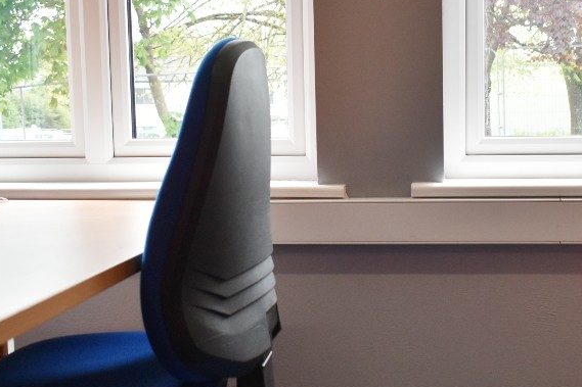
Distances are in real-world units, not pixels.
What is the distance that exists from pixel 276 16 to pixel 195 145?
1196 millimetres

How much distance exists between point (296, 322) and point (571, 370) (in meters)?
0.71

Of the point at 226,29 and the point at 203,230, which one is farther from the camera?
the point at 226,29

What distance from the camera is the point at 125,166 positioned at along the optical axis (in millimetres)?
2404

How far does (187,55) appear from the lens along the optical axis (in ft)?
7.78

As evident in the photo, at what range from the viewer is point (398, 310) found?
2.15 metres

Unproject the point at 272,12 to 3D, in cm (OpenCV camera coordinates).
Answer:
(-5, -48, 231)

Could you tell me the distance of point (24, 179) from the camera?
97.2 inches

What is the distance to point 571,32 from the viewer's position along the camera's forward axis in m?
2.17

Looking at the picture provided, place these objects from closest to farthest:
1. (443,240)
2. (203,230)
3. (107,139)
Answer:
(203,230) → (443,240) → (107,139)

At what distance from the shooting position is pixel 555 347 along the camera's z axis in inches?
82.1

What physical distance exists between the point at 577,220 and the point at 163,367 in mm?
1110

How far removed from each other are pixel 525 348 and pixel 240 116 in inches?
46.3

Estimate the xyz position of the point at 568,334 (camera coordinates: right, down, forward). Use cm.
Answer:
(70, 36, 208)

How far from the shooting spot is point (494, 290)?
210 cm

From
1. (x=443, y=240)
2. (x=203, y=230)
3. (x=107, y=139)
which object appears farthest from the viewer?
(x=107, y=139)

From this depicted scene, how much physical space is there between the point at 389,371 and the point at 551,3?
104 cm

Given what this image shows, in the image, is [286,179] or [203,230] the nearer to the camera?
[203,230]

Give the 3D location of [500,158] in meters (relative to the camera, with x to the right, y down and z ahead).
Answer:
(0.55, -0.09, 2.21)

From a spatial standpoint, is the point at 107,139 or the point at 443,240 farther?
the point at 107,139

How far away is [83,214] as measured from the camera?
1866 mm

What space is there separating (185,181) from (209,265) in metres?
0.13

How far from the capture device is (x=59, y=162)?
245 centimetres
